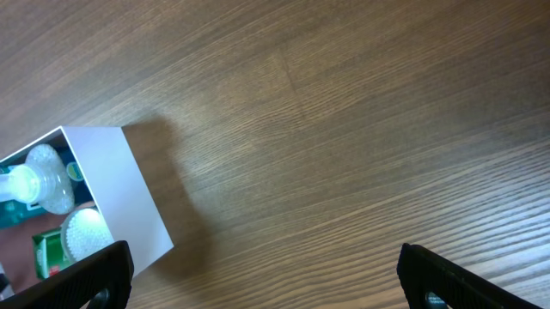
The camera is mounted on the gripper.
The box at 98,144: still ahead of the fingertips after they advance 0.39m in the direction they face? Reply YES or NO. NO
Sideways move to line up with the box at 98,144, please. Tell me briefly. Should be 0.221m left.
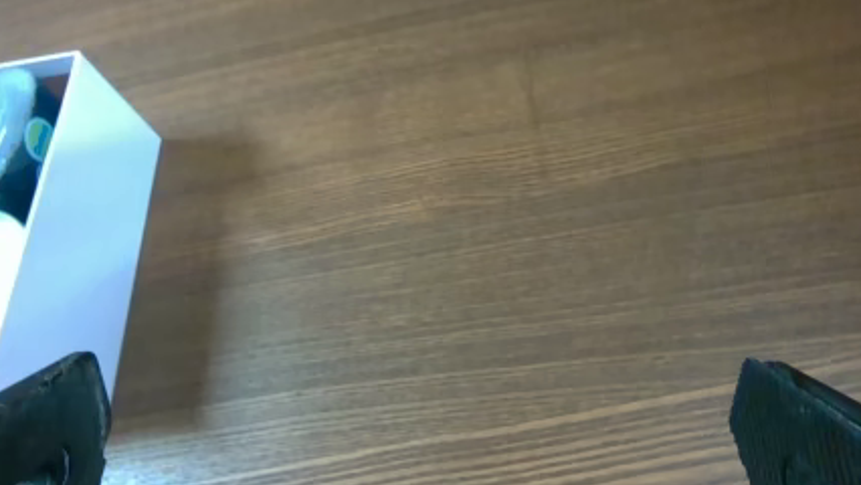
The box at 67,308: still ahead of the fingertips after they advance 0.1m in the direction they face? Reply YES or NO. YES
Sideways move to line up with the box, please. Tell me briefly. Should be 0.183m left.
